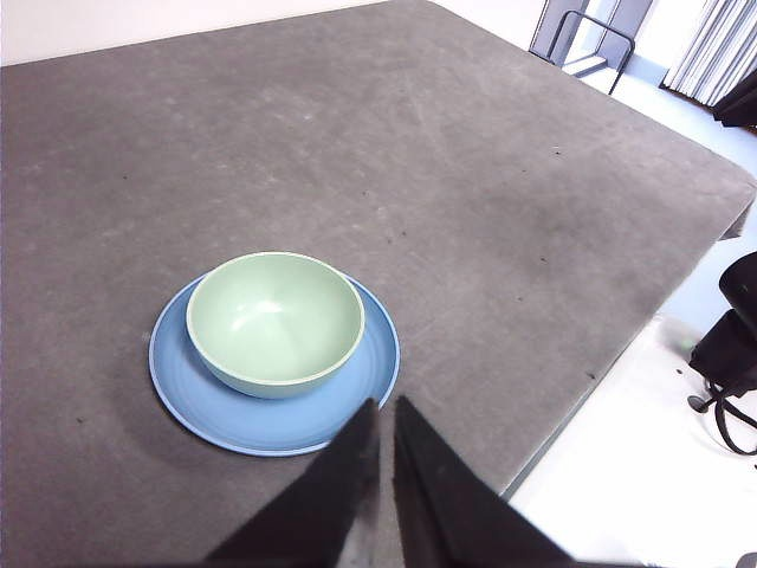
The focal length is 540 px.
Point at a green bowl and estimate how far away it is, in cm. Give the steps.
Location: (275, 318)
Edges: (205, 362), (347, 281)
Apparent span = √((347 - 205)² + (362 - 281)²) = 163 px
Real span ≈ 13.9 cm
Depth = focal length · real span / apparent span = 540 · 13.9 / 163 = 46.0 cm
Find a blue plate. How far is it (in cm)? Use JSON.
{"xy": [240, 423], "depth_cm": 41.4}
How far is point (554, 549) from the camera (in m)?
0.069
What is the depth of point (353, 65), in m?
0.887
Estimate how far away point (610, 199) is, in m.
0.749
